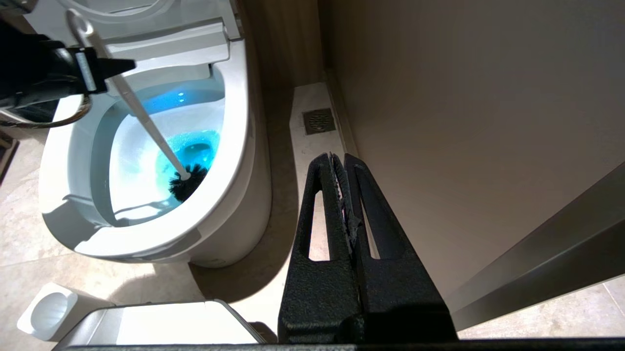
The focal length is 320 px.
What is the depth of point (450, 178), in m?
0.282
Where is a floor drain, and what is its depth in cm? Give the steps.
Pixel: (319, 121)
Endpoints: (304, 123), (333, 118)
Apparent size = √((333 - 304)² + (123 - 118)²) = 29 px
Real size ≈ 10.1 cm
Depth = focal length · real size / apparent size = 320 · 10.1 / 29 = 111.4 cm
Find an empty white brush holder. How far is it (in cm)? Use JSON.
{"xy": [49, 309], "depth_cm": 69.6}
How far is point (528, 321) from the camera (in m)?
0.684
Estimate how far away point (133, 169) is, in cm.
70.4
